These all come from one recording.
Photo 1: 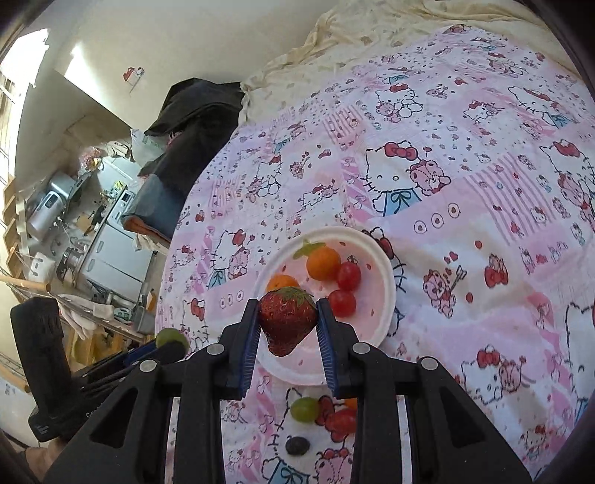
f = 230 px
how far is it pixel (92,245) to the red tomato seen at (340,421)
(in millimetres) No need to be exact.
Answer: 2790 mm
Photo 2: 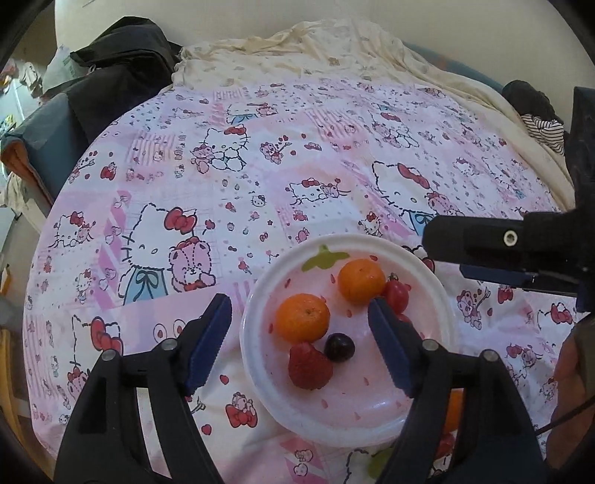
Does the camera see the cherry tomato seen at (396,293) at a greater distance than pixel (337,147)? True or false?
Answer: False
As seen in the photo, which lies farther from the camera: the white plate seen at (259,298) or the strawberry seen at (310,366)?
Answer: The white plate
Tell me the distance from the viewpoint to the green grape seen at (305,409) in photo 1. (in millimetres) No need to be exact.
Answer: 195 mm
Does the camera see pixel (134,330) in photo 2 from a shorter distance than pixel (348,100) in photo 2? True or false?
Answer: True
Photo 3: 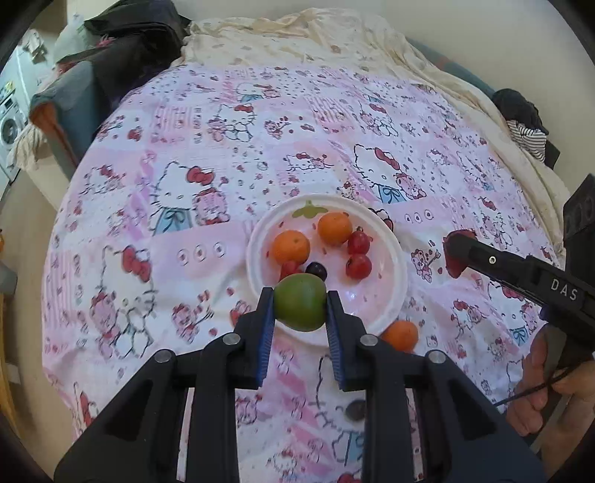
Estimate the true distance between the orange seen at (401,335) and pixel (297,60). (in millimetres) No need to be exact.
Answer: 890 mm
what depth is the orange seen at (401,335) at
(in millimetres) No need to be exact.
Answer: 220 mm
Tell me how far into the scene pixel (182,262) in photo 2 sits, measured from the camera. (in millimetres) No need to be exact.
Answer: 199 mm
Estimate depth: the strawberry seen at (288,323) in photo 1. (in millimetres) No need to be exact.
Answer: 108 mm
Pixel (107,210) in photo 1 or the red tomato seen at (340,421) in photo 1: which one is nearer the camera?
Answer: The red tomato seen at (340,421) in photo 1
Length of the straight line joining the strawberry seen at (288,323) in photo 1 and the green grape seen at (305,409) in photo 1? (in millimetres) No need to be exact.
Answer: 158 mm
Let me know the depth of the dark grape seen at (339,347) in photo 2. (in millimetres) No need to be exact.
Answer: 173 mm
